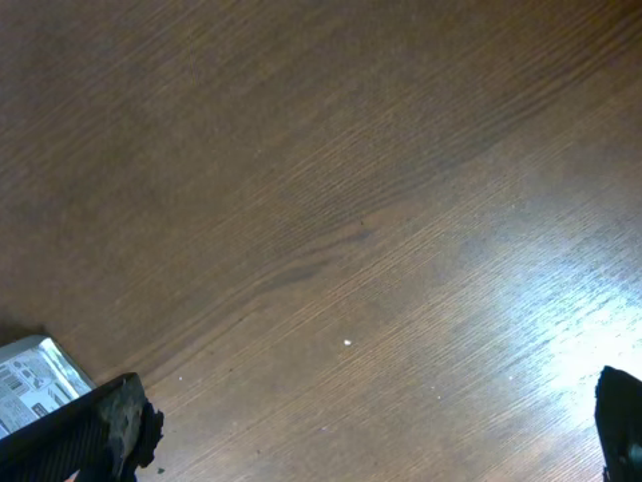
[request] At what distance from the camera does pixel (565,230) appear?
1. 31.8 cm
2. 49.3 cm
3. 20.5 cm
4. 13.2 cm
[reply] 1.
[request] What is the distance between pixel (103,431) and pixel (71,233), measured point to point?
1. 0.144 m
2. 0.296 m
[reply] 2.
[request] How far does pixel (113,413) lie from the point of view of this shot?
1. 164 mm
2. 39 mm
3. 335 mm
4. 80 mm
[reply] 4.
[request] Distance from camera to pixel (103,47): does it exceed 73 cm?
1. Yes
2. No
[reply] 2.
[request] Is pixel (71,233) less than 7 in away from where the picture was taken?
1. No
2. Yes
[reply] 1.
